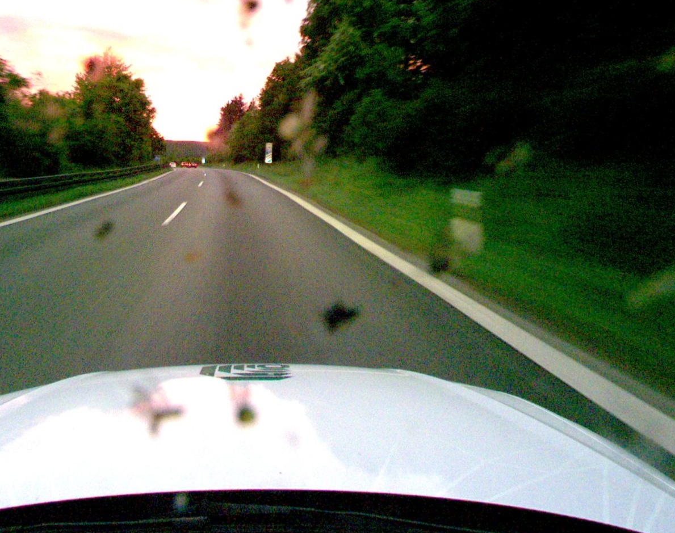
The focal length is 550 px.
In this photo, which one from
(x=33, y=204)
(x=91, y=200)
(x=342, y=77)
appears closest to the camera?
(x=33, y=204)

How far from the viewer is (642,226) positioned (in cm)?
747

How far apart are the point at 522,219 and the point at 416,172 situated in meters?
8.09

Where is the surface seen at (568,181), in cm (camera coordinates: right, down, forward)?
(361, -140, 954)

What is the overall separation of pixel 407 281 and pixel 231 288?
212 centimetres

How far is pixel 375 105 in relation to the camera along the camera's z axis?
28.8 m

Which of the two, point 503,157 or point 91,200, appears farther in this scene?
point 91,200

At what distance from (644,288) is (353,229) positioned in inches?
265

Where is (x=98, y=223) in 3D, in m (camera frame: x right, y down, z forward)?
(-5.70, -0.92, 12.46)

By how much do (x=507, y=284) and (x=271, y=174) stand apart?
34538 millimetres

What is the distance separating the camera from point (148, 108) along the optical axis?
54273 millimetres

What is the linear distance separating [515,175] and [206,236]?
22.5ft

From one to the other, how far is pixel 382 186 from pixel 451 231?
9.78 meters

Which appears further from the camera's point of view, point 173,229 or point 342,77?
point 342,77

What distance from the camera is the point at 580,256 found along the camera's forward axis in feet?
25.5

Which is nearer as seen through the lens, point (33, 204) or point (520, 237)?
point (520, 237)

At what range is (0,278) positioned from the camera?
21.9 ft

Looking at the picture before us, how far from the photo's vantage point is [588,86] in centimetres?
1104

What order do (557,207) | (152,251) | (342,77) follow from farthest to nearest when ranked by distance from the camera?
1. (342,77)
2. (557,207)
3. (152,251)

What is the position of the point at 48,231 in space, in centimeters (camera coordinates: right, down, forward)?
(-624, -64, 1113)

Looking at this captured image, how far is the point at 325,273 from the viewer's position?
24.3 ft

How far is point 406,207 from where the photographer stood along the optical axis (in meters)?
11.6

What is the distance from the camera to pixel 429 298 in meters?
6.25
